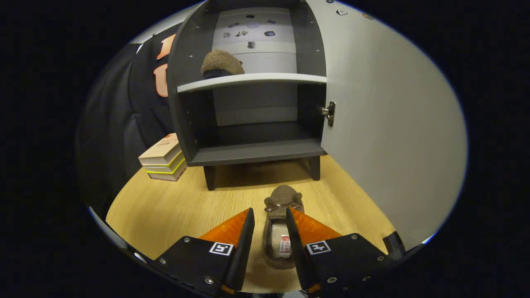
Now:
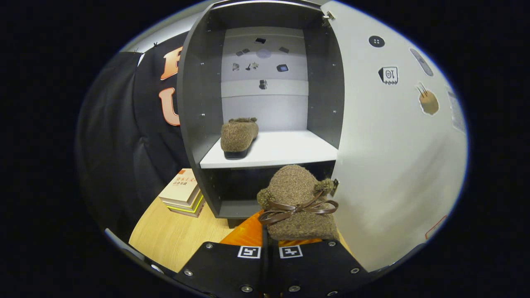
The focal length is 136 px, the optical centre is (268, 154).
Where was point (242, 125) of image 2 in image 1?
[223, 51]
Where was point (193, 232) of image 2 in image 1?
[168, 197]
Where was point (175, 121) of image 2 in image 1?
[166, 92]
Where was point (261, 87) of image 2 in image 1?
[250, 46]
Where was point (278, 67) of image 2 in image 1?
[265, 33]
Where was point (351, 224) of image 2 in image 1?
[367, 152]
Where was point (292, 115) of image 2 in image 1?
[281, 67]
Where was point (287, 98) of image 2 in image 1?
[275, 55]
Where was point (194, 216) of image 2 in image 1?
[173, 180]
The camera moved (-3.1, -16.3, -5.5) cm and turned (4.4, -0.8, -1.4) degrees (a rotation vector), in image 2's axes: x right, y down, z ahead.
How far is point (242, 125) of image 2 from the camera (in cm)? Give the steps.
Same point in image 1: (223, 51)
Lens distortion: too large to triangulate
Depth by eye: about 26.3 cm
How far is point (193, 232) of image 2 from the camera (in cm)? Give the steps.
Same point in image 1: (168, 197)
Lens distortion: too large to triangulate
Depth by eye: about 35.8 cm
